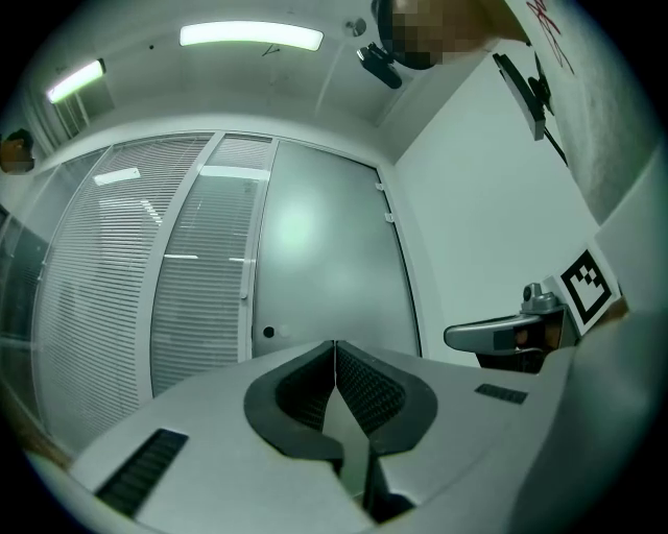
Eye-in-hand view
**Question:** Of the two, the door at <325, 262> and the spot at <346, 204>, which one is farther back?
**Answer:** the spot at <346, 204>

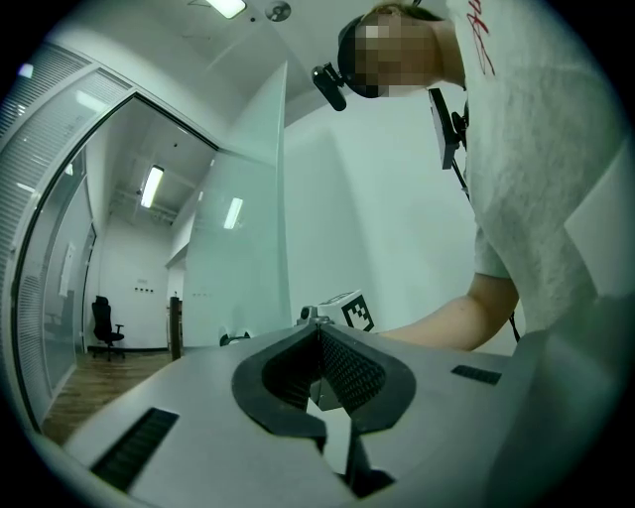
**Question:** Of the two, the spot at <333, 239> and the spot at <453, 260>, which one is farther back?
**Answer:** the spot at <333, 239>

